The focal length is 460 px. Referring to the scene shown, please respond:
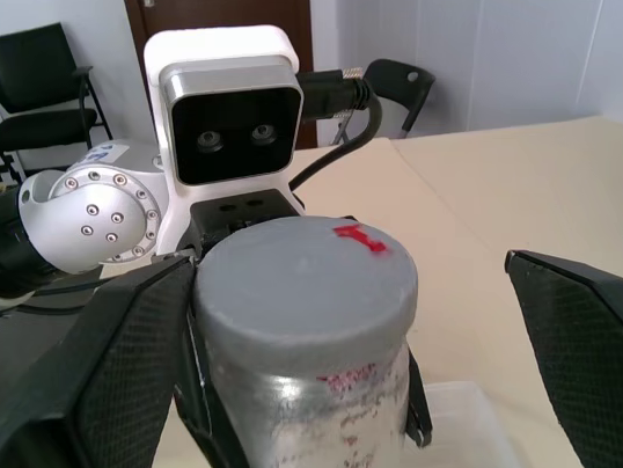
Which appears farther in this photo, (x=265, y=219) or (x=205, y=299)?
(x=265, y=219)

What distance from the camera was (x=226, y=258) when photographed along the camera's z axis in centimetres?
10.7

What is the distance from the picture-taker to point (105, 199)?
0.224 meters

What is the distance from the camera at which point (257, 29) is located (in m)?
0.144

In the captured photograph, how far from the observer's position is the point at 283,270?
0.100 metres

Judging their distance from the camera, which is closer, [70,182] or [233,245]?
[233,245]

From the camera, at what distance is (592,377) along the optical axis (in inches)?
2.82

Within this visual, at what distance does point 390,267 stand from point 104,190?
173mm

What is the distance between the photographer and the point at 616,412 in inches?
2.61

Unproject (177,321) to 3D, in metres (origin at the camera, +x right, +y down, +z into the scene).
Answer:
(-0.025, 0.016, 0.086)

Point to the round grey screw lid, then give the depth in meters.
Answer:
[303,273], 0.099 meters

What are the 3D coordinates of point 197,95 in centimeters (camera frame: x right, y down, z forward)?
(-3.2, -3.9, 13.0)

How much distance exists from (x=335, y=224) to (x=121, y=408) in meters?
0.068

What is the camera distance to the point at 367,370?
0.090m

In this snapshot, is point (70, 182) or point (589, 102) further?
point (589, 102)

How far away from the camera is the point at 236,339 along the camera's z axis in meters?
0.087

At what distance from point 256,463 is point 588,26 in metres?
0.933

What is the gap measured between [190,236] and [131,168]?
82 mm
